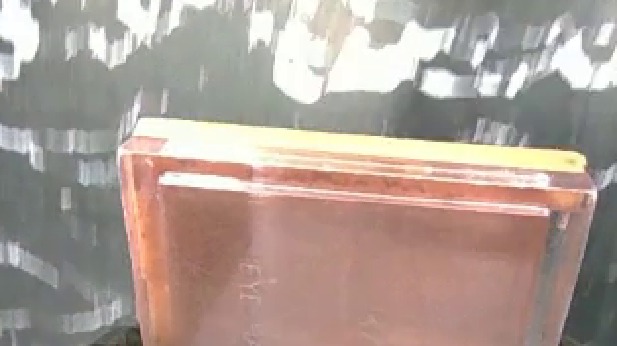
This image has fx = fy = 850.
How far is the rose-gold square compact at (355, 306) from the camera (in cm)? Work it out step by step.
True size ≈ 6.8 cm
Edge pixels: (136, 288), (563, 323)
Apparent size = √((563 − 136)² + (323 − 288)²) = 428 px
Depth = focal length × true size ÷ apparent size = 850 × 6.8 ÷ 428 = 13.5 cm
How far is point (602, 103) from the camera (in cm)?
30.5
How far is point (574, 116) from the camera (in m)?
0.31
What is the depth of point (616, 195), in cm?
31.4
